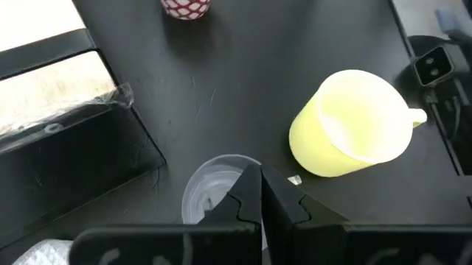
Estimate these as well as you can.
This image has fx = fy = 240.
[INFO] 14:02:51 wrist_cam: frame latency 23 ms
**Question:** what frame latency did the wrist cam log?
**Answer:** 23 ms

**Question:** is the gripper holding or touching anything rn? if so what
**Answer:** can't tell for sure, fingertips are over a clear round container

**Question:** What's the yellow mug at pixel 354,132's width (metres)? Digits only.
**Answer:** 0.080

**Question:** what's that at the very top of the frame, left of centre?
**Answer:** red and white patterned object, partly cut off

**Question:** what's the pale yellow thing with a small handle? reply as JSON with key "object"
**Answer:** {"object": "mug"}

